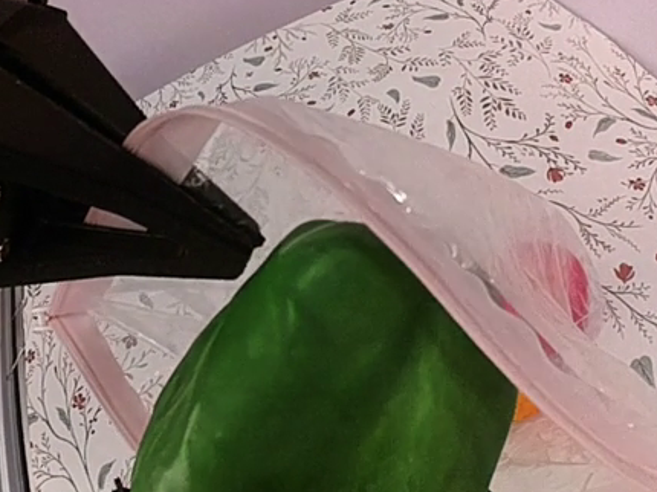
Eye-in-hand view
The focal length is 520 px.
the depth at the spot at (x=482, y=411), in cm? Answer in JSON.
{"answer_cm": 8.2}
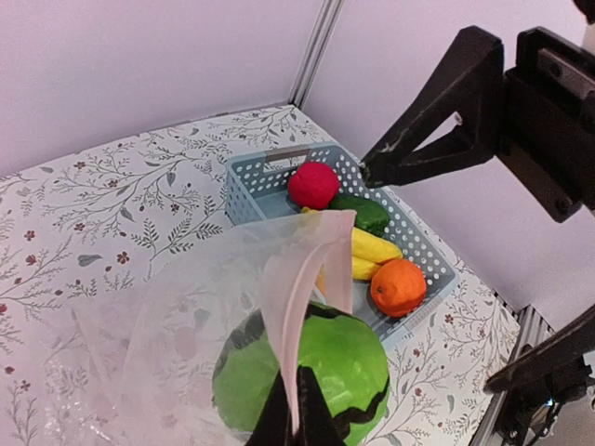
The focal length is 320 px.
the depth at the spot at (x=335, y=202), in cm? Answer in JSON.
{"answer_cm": 46.9}
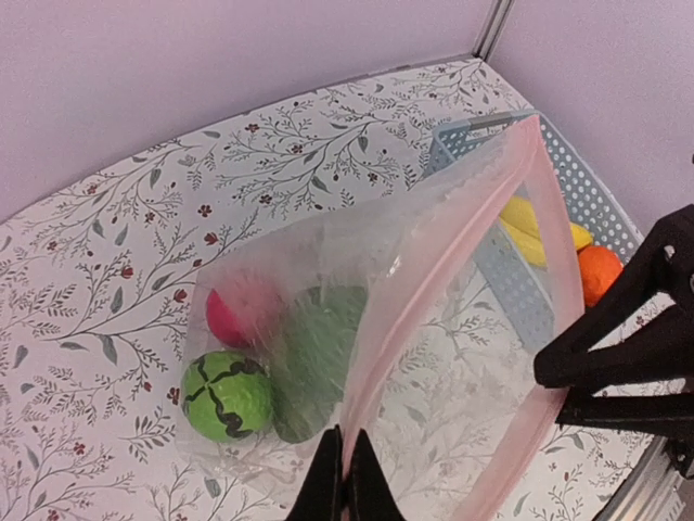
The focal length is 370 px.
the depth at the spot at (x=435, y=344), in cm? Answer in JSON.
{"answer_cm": 37.5}
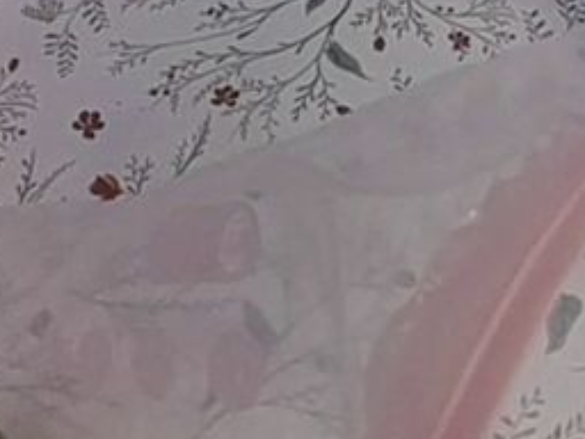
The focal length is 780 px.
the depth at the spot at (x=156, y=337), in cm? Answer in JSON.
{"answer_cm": 35.2}
